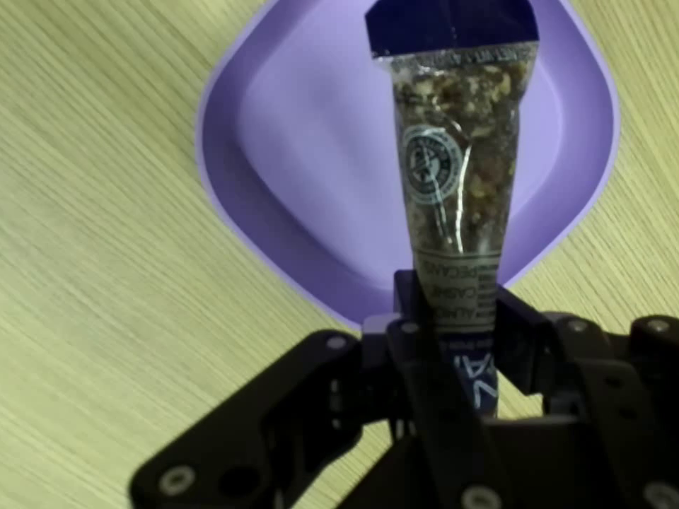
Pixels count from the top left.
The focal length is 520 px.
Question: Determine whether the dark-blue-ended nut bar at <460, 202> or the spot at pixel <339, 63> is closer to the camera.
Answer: the dark-blue-ended nut bar at <460, 202>

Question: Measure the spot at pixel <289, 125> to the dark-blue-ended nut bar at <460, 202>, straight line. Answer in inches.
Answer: 6.1 in

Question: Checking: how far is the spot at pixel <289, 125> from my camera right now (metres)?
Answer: 0.267 m

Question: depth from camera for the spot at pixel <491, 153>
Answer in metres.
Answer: 0.129 m

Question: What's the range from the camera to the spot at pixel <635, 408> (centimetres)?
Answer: 8.6 cm

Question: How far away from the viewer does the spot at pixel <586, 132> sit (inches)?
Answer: 10.5 in

